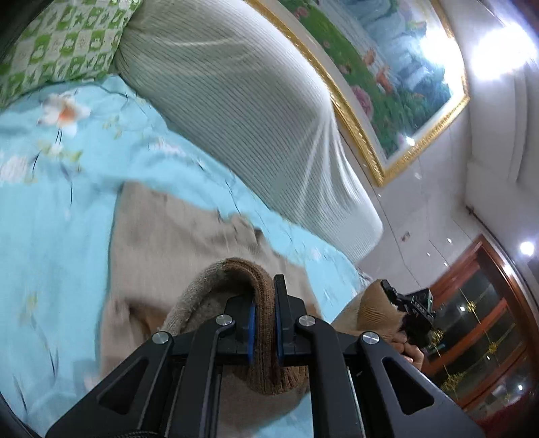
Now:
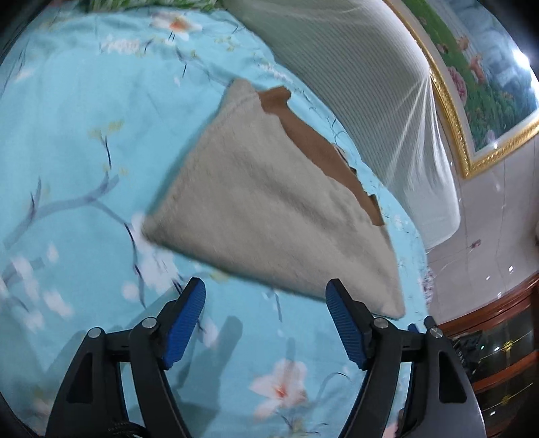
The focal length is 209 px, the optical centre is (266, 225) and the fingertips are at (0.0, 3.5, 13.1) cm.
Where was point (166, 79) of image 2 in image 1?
[56, 216]
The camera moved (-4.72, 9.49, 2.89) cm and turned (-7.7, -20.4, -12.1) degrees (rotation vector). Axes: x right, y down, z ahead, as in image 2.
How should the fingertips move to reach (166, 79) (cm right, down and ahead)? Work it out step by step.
Match in image 1: (56, 216)
Lens distortion: too large to triangulate
Depth by eye ≈ 18.3 cm
Right of the camera ≈ -12.0 cm
Down from the camera ≈ -17.5 cm
From the fingertips = (right, down, depth) - fingertips = (-12.0, -17.5, 18.3) - (0.0, 3.5, 13.1) = (-12.0, -21.0, 5.2) cm
Would closing now pinch that exact spot? no
